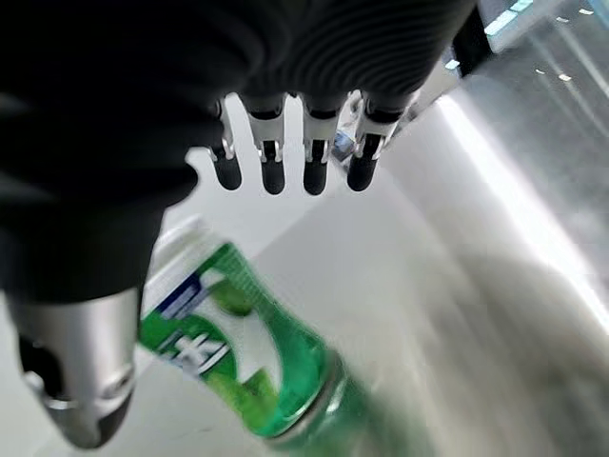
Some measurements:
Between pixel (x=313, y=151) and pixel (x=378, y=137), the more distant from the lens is pixel (x=313, y=151).
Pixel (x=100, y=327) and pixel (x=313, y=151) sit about 151 mm from each other.
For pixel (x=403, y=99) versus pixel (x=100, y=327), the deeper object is pixel (x=403, y=99).
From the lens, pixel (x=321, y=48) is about 68 mm away.
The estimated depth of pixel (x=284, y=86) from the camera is 81 mm.
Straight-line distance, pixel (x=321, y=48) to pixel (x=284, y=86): 15 mm.
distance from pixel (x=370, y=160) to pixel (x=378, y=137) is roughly 19 mm
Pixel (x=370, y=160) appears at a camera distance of 174 mm.
